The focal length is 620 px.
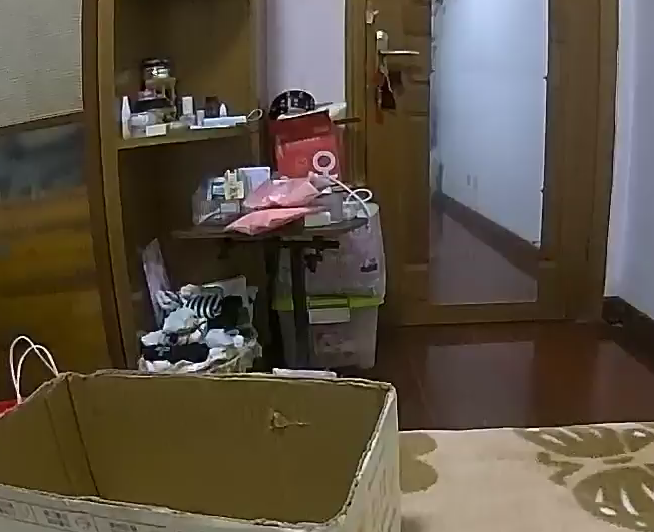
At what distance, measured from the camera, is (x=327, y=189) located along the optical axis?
4.458 feet

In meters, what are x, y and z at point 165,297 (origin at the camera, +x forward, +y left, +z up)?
(1.526, 0.406, -0.068)

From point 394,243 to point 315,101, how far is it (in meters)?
0.538

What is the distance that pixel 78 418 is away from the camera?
42.5 cm

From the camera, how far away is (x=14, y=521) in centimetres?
27.4

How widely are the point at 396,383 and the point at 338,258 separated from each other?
405 mm

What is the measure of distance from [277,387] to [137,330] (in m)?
1.189

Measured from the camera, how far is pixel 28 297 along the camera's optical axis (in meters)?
1.518

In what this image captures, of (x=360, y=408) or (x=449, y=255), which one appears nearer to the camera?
(x=360, y=408)

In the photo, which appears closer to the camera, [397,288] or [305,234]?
[305,234]

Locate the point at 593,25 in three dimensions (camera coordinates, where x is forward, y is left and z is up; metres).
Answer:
(1.897, -0.876, 0.872)

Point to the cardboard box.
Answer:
(191,508)

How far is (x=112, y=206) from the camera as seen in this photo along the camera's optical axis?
1391 millimetres

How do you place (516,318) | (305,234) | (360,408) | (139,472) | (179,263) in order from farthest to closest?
(516,318)
(179,263)
(305,234)
(139,472)
(360,408)

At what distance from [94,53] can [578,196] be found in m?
1.597

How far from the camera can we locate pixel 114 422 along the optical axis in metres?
0.416

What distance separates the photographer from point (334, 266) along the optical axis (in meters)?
1.621

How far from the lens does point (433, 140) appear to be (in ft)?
6.703
